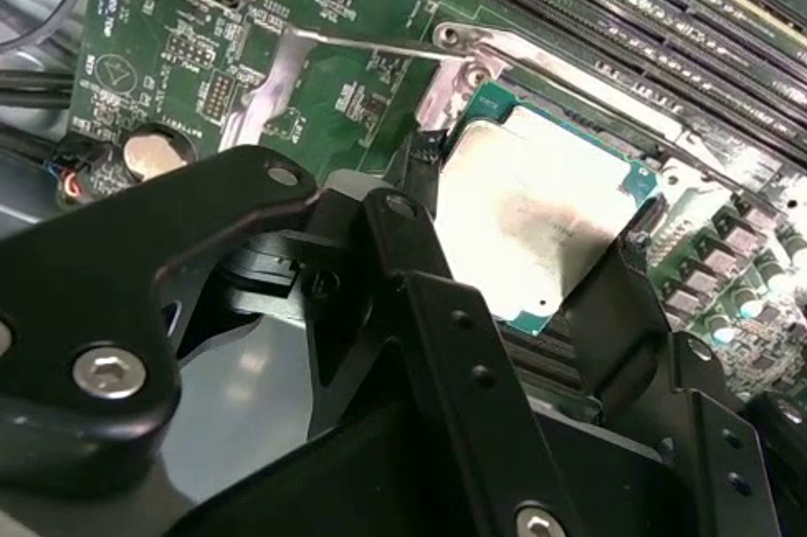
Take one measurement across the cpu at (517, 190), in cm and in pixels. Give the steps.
Real span ≈ 4.4 cm
Edge pixels: (460, 135), (594, 263)
Apparent span = sqrt((594 - 460)^2 + (263 - 135)^2) = 185 px
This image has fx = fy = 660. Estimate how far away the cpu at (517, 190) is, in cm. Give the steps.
Distance = focal length * real span / apparent span = 660 * 4.4 / 185 = 15.7 cm
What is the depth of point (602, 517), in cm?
8.0
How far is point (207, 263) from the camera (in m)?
0.090
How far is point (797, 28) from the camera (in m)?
0.160
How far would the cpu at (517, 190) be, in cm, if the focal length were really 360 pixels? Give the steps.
Distance = focal length * real span / apparent span = 360 * 4.4 / 185 = 8.6 cm
